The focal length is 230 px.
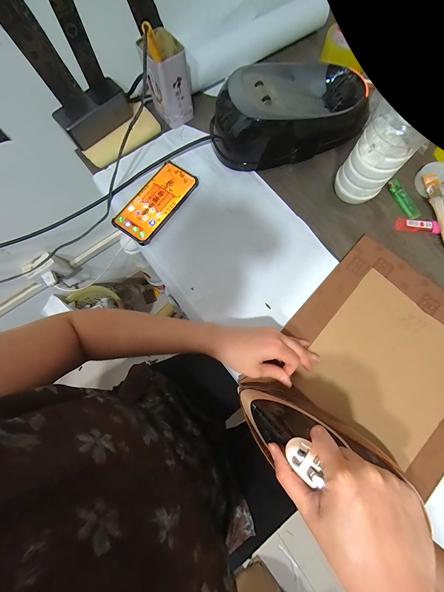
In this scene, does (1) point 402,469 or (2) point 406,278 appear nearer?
(1) point 402,469

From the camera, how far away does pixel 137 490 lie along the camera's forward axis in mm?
219

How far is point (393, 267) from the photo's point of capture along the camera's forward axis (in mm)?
399

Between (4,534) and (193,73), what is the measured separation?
0.67 m

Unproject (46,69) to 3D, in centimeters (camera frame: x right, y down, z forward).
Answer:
(-30.5, -39.2, 40.7)

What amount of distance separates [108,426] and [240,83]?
0.52 meters

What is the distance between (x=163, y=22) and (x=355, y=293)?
584mm

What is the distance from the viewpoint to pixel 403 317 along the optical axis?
38.1 cm

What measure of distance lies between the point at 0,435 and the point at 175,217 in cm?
37.4

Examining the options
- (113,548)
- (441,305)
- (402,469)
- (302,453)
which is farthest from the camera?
(441,305)

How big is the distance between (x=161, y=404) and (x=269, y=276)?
318 mm

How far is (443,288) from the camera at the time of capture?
0.39 m

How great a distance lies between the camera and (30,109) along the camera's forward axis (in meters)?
0.37

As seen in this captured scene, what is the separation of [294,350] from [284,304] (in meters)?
0.09

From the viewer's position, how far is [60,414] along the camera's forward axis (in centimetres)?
22.5

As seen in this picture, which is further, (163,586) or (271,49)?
(271,49)

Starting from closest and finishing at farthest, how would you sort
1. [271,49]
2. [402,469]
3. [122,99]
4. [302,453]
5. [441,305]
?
[302,453] < [402,469] < [441,305] < [122,99] < [271,49]

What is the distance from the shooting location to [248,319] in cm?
39.5

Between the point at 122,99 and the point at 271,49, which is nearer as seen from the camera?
the point at 122,99

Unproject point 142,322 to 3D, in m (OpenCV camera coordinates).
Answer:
(-0.116, 0.038, 0.341)

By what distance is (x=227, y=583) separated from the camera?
20.7 centimetres

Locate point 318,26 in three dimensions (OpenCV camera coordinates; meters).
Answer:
(0.210, -0.587, 0.511)

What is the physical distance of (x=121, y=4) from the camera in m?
0.37
